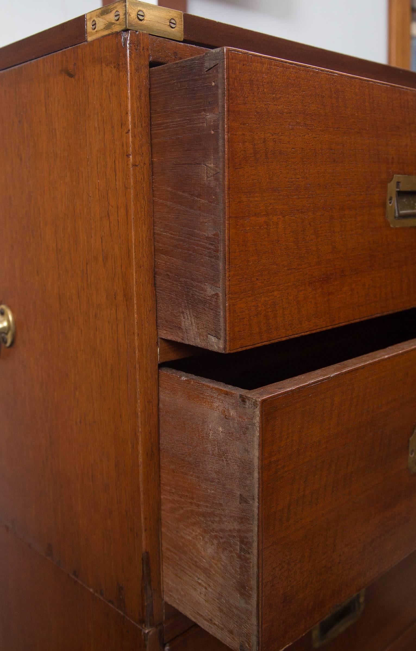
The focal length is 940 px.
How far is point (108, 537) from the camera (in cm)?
74.8
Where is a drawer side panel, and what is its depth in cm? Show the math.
Location: (189, 201)
Edge pixels: (186, 60), (194, 344)
Span in pixels = sqrt((194 - 186)**2 + (344 - 60)**2) = 284 px
True span ~ 19.4 cm
Depth = focal length * true span / span in pixels = 940 * 19.4 / 284 = 64.2 cm
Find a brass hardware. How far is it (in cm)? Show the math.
Location: (338, 620)
Edge pixels: (312, 644), (364, 596)
Span in pixels = sqrt((364 - 312)**2 + (644 - 596)**2) = 71 px
True span ~ 6.6 cm
Depth = focal length * true span / span in pixels = 940 * 6.6 / 71 = 87.4 cm
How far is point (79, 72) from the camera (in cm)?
69.2
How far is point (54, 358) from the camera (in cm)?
76.9
